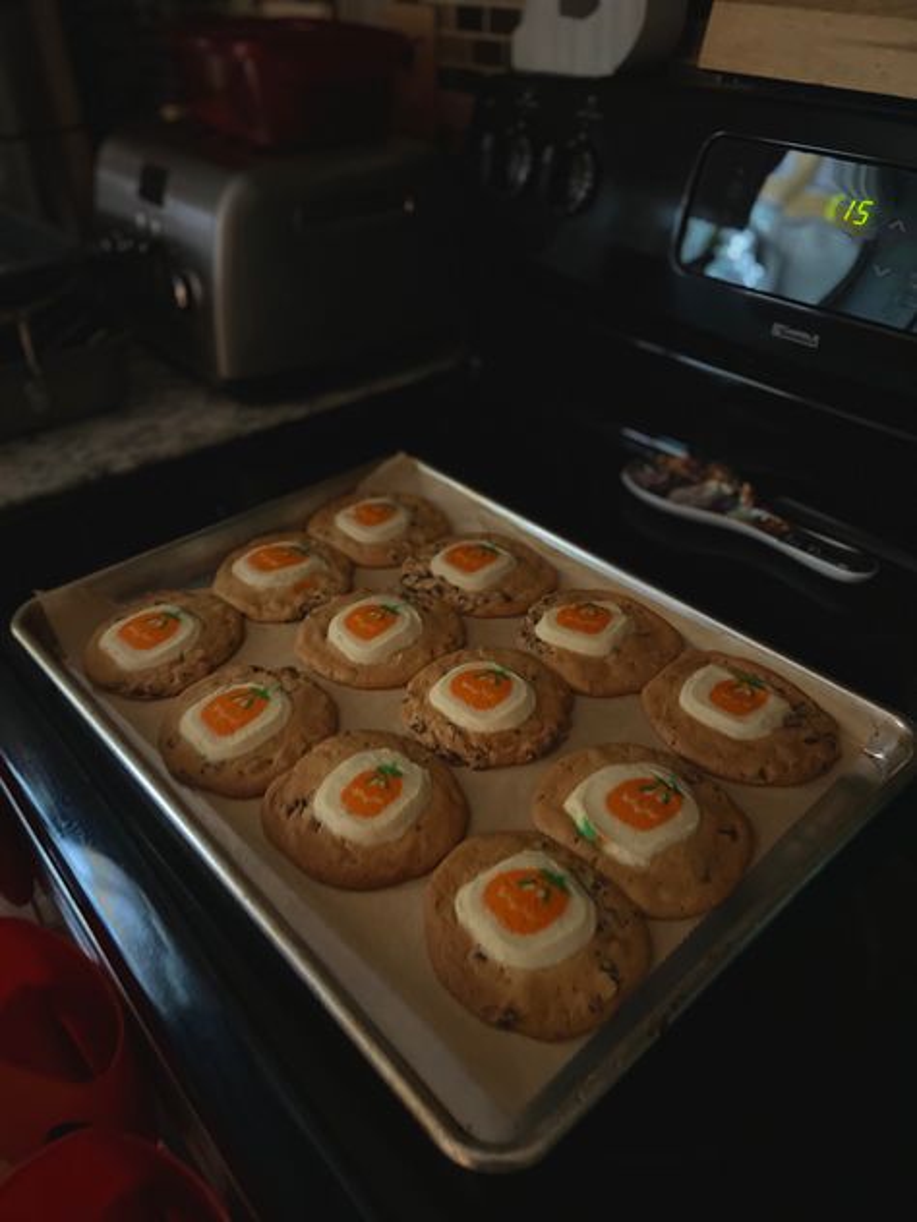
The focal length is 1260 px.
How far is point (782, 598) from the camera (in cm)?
82.8
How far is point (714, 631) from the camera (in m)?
0.83
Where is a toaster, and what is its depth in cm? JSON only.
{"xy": [277, 248], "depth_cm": 97.8}
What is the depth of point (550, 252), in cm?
93.8
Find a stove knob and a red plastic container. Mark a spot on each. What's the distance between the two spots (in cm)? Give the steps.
Stove knob: at (573, 178), depth ≈ 89.9 cm
Red plastic container: at (289, 78), depth ≈ 97.3 cm
Gap across the image ≈ 23.6 cm
Depth gap = 97.3 - 89.9 = 7.4 cm
Distance = √(gap across the image² + depth gap²) = √(23.6² + 7.4²) = 24.7 cm
